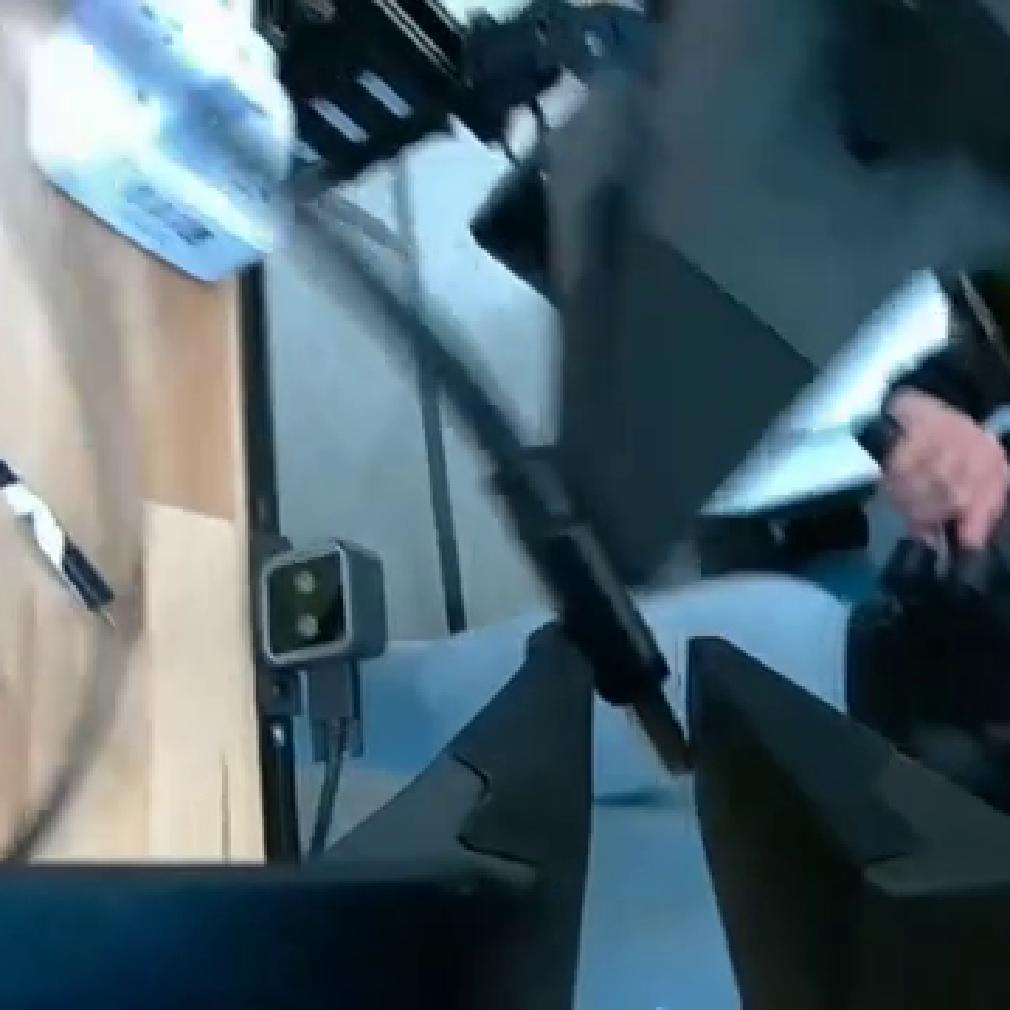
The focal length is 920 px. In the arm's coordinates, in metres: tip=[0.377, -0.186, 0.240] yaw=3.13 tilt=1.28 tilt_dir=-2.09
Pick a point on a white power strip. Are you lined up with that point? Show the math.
White power strip: at (158, 99)
Spot straight below the gripper: (633, 672)
Offset right in the image ≈ -0.011 m
Offset up in the image ≈ 0.291 m
Image right, in the arm's axes = (cos(yaw), sin(yaw)) = (cos(3.13), sin(3.13)) = (-1.000, 0.012)
Image up, in the arm's axes = (-sin(yaw), cos(yaw)) = (-0.012, -1.000)
Move = offset right × image right + offset up × image up = -0.011 × (-1.000, 0.012) + 0.291 × (-0.012, -1.000) = (0.008, -0.291) m
Goal = tip + move = (0.377, -0.186) + (0.008, -0.291) = (0.385, -0.477) m
Length of the move = √(0.008² + (-0.291)²) = 0.291 m
Lined up (within 0.02 m)? 0.291 ≥ 0.02, so no
